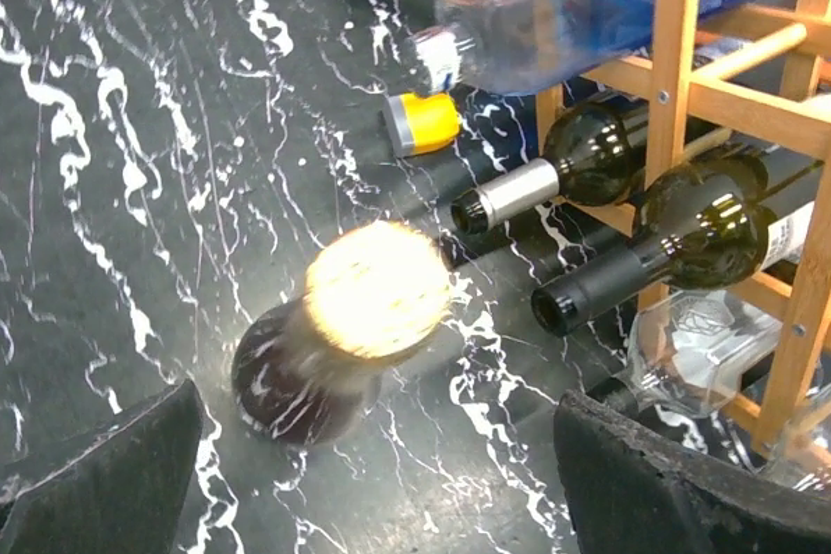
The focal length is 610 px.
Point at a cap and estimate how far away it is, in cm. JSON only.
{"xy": [420, 119], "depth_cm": 45.8}
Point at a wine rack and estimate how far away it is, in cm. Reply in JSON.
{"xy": [801, 32], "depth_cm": 36.0}
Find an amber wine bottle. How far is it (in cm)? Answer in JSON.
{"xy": [724, 214], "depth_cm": 31.2}
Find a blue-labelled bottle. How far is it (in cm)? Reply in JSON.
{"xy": [522, 35], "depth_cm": 31.3}
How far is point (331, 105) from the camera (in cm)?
47.0
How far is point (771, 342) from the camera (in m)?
0.379
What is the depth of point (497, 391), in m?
0.458
